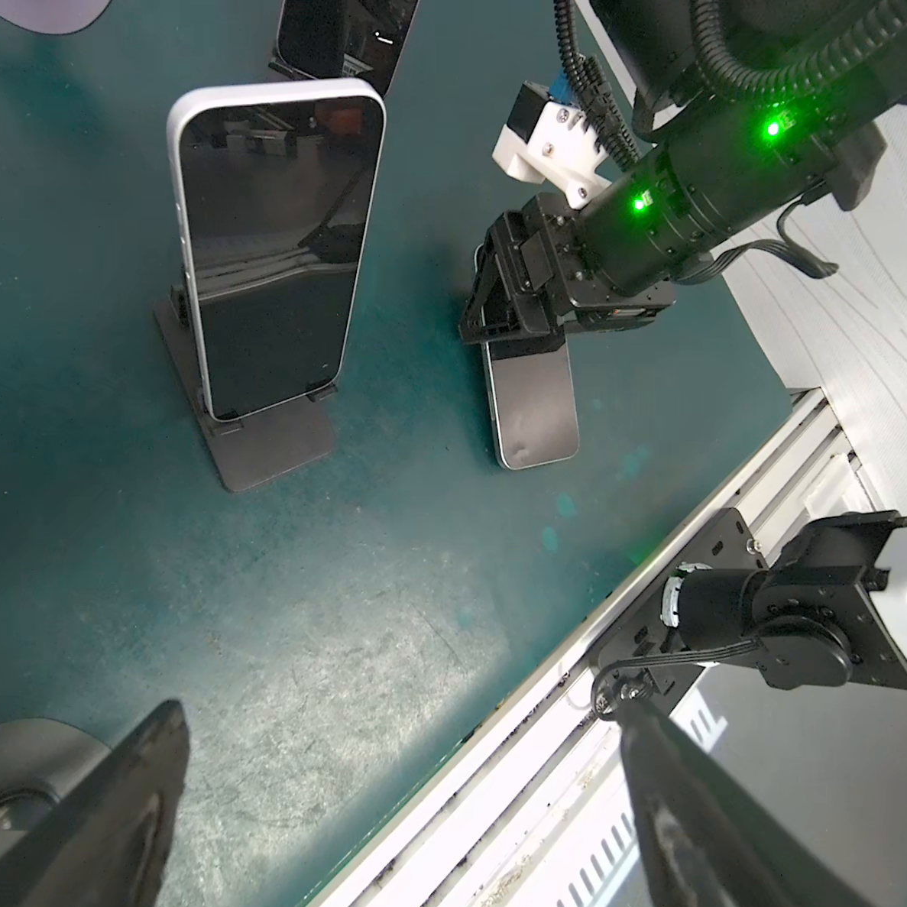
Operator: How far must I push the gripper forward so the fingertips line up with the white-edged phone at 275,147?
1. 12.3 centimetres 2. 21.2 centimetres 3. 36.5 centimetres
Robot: 1.
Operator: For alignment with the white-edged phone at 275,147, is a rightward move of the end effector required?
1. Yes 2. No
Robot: 2.
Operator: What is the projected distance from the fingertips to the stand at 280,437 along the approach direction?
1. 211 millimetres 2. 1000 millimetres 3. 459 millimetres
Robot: 1.
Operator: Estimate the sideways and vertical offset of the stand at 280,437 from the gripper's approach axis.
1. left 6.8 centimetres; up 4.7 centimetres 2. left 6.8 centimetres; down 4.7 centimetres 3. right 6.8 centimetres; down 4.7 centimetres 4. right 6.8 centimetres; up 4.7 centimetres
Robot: 2.
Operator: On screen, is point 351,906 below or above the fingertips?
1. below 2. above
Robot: 1.
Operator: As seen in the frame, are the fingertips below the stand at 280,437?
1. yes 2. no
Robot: 1.
